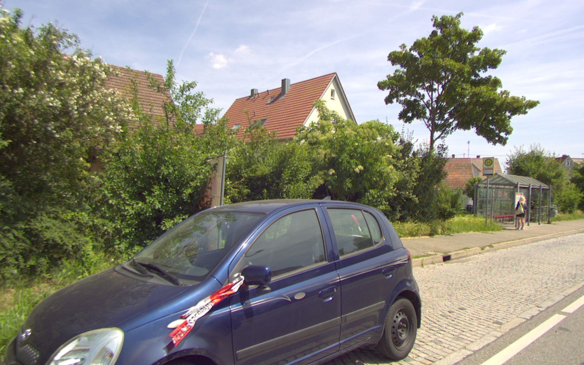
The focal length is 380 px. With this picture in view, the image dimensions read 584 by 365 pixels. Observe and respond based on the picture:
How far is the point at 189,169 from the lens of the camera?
650 centimetres

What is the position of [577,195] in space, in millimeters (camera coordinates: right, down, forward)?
(22234, 980, 31253)

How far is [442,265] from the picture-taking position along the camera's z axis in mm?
9041

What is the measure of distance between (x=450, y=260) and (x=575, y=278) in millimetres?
2664

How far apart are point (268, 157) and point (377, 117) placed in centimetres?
508

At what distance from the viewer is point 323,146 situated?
1229 centimetres

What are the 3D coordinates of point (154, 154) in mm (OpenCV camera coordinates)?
(-2329, -451, 6288)

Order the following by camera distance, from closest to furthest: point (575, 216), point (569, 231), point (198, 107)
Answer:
1. point (198, 107)
2. point (569, 231)
3. point (575, 216)

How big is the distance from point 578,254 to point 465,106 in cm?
634

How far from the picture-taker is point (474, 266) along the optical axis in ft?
29.8

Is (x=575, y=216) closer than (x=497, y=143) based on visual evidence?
No

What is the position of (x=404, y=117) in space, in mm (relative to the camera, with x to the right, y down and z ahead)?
(4671, -2601, 16384)

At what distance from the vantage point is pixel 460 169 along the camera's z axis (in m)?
64.0

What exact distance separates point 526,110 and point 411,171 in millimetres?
4746

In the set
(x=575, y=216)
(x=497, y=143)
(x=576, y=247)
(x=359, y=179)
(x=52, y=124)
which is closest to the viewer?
(x=52, y=124)

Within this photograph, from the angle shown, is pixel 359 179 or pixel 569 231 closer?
pixel 359 179

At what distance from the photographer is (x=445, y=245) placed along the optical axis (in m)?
11.5

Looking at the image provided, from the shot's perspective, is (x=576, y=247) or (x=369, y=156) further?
(x=576, y=247)

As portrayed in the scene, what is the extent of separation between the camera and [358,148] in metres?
10.7

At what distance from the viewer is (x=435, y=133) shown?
15551 mm

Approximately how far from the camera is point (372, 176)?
11157mm

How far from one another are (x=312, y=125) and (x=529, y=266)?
7175 millimetres

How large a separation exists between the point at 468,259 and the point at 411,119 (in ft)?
25.3
